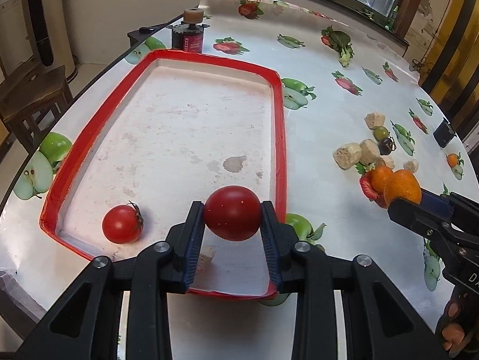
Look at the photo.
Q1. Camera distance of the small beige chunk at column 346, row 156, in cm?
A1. ~23.4 cm

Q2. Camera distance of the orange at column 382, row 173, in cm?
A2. ~21.6 cm

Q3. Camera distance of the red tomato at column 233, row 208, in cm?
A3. ~10.6 cm

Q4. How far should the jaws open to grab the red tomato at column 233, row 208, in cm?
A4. ~3.1 cm

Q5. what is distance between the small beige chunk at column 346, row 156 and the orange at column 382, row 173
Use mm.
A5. ~56 mm

